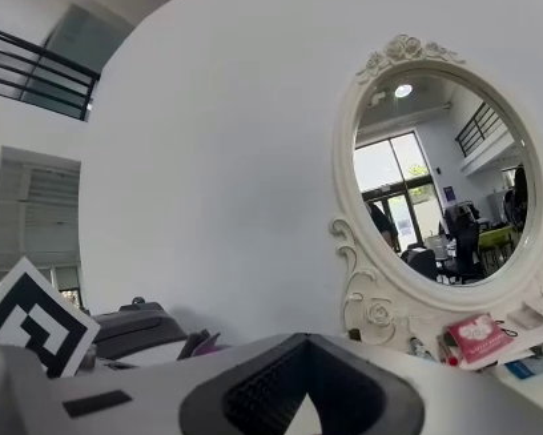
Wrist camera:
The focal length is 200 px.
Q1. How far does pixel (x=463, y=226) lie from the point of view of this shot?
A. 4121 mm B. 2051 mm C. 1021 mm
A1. B.

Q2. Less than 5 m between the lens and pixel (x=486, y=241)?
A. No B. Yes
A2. B.

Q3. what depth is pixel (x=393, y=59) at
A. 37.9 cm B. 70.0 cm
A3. A.

